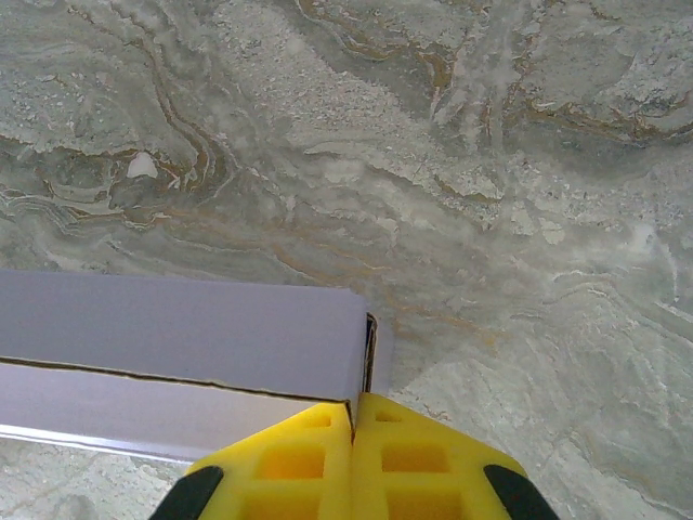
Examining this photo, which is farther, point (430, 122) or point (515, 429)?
point (430, 122)

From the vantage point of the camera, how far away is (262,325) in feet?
0.33

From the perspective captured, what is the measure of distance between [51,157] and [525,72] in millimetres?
314

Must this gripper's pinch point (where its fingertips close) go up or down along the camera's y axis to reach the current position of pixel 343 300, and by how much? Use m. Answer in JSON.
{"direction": "up", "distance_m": 0.026}

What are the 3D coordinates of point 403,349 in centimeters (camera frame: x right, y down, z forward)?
(3.1, 5.0, 23.7)

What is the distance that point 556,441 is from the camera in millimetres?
219

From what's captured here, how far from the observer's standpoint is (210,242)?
262 millimetres

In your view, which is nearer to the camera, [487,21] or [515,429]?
[515,429]

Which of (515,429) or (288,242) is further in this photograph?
(288,242)

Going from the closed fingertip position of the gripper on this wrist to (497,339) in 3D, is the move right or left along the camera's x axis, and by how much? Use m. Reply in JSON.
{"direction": "right", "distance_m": 0.081}

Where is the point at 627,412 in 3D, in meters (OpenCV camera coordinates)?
(0.145, 0.079, 0.217)

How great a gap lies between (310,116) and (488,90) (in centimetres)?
11.0

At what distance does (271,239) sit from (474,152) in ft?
0.43

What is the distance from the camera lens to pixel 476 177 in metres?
0.25

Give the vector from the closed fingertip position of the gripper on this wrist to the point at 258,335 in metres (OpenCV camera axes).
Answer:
(-0.022, -0.018, 0.007)

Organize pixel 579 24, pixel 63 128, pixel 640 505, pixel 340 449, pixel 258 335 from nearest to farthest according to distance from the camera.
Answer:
pixel 340 449, pixel 258 335, pixel 640 505, pixel 579 24, pixel 63 128

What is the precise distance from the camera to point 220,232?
26.2 cm

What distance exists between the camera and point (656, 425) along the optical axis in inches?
8.43

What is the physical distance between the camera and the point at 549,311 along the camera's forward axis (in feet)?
0.75

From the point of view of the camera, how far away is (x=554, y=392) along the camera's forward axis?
0.22m

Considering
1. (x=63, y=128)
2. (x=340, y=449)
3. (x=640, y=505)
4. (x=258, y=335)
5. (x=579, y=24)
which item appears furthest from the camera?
(x=63, y=128)

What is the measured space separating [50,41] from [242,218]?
0.20 metres

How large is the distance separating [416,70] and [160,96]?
16.9cm

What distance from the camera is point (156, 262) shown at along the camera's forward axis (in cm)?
26.4

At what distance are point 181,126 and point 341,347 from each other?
9.33 inches

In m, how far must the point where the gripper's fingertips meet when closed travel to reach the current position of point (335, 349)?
0.02

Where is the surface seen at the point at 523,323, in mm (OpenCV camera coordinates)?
(96, 34, 230)
